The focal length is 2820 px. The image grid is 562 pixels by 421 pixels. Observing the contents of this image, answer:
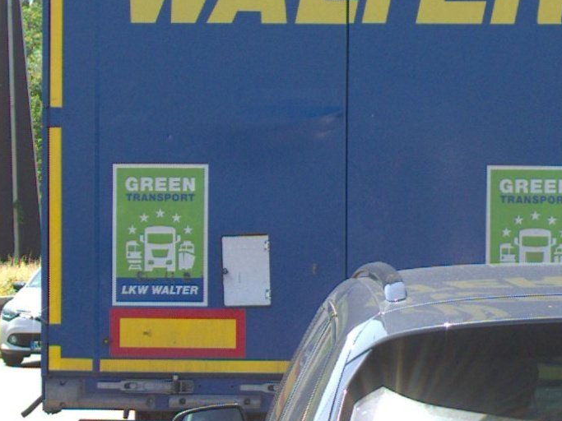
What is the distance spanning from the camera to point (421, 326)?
500cm

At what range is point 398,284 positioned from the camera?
5897mm

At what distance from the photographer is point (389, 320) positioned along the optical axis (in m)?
5.39

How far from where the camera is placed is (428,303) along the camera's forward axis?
219 inches

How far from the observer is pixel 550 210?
37.7 feet

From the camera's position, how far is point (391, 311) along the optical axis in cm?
541

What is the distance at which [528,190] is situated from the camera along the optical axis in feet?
37.7
